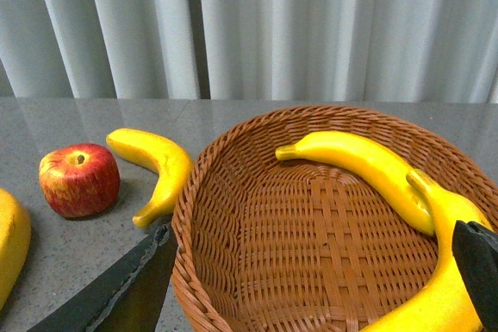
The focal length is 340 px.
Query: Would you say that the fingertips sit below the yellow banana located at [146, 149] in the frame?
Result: yes
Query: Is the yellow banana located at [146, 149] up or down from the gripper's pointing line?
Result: down
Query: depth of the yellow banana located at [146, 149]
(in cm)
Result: 39.0
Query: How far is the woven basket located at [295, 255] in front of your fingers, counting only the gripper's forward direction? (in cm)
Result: 12.7
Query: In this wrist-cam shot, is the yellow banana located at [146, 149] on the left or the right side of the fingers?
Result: left
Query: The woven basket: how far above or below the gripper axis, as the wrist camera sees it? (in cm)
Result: down by 14.4
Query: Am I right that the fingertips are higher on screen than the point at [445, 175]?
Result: no
